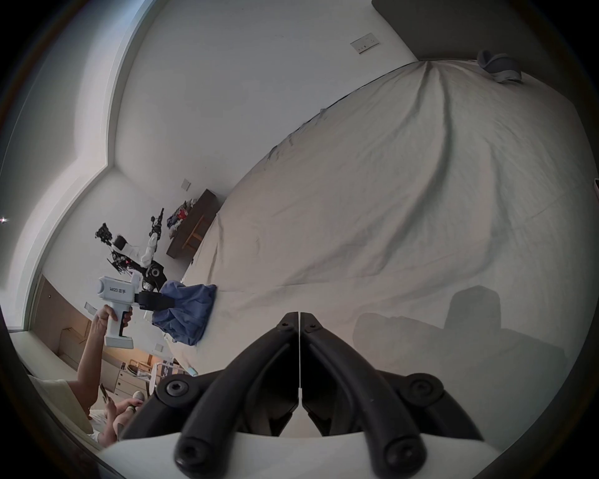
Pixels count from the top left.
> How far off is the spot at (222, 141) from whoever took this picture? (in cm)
About 133.8 centimeters
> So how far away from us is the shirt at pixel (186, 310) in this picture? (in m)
About 0.412 meters
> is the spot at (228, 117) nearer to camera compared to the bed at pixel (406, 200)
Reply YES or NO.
NO
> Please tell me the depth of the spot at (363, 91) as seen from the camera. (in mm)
About 704 millimeters
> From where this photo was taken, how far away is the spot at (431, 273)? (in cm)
About 13.2 centimeters
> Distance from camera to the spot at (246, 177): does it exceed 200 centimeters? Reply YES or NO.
NO
